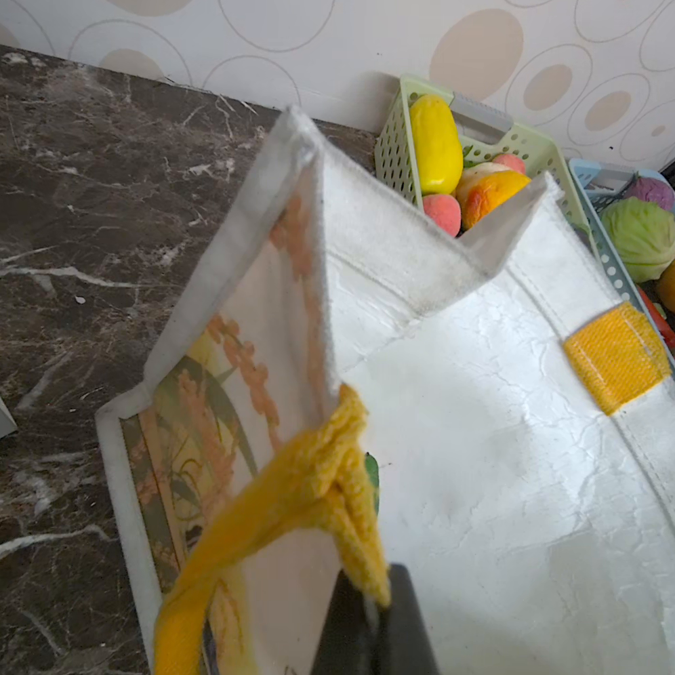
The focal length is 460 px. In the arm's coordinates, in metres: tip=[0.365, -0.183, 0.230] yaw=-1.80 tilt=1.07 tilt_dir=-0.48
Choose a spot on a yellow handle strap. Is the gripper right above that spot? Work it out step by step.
Yellow handle strap: at (310, 489)
Where the gripper would land: (206, 621)
Error right in the image ≈ -0.018 m (measured in the arm's xy plane; from this camera angle, the point appears right of the landing spot)
Error up in the image ≈ 0.016 m
Image right, in the arm's axes = (cos(yaw), sin(yaw)) = (cos(-1.80), sin(-1.80)) = (-0.227, -0.974)
Image up, in the arm's axes = (-sin(yaw), cos(yaw)) = (0.974, -0.227)
Move = error right × image right + error up × image up = -0.018 × (-0.227, -0.974) + 0.016 × (0.974, -0.227) = (0.020, 0.014) m
Goal = tip + move = (0.365, -0.183) + (0.020, 0.014) = (0.385, -0.169) m
Distance to move = √(0.020² + 0.014²) = 0.024 m
Lined up (within 0.02 m)? 0.024 ≥ 0.02, so no
